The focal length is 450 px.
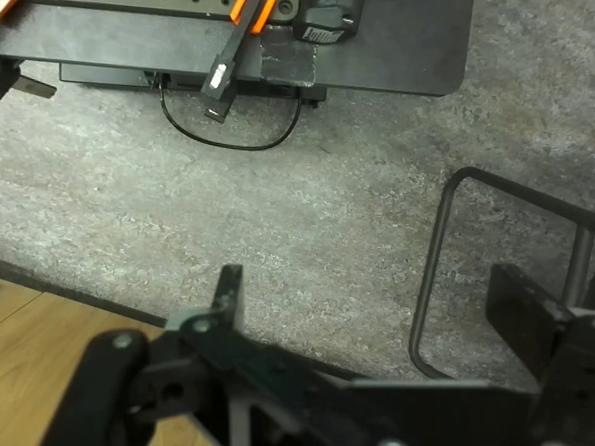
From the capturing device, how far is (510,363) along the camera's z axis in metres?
1.34

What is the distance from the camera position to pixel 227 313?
12.4 centimetres

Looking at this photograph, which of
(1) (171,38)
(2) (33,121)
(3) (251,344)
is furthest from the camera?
(2) (33,121)

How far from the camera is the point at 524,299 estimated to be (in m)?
0.14

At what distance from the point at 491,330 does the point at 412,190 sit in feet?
1.53

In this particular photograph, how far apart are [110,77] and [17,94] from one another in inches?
10.92

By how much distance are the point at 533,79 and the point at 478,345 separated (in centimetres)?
73.6

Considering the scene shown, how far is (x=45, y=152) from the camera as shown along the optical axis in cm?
109.4

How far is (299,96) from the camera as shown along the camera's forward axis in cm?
111.2

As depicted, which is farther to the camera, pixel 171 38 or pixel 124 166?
pixel 124 166

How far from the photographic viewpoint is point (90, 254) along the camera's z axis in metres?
1.15

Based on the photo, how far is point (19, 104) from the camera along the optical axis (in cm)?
106.9

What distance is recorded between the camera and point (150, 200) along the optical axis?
1146mm

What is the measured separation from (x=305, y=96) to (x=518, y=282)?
1.02m

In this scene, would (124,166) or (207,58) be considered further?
(124,166)

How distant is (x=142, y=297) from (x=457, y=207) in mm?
878

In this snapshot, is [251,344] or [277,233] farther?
[277,233]

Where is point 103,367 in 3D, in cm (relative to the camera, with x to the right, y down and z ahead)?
(-4.2, 3.1, 9.6)

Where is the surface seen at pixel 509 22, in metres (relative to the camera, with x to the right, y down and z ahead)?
(0.539, -0.512, 1.193)

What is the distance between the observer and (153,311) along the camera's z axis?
1194mm

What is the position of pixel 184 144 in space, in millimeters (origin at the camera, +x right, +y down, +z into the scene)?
(-286, -199, 1133)

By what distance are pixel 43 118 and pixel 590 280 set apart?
3.965 feet

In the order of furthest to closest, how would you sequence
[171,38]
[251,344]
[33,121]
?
[33,121], [171,38], [251,344]
